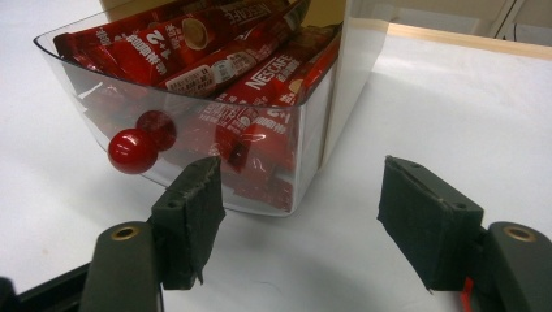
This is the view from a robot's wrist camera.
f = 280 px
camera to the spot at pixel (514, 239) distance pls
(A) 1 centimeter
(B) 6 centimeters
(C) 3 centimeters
B
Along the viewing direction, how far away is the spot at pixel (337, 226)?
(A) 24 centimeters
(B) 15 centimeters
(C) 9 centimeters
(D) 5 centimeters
B
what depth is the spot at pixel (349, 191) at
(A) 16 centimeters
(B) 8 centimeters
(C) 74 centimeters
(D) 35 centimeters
A
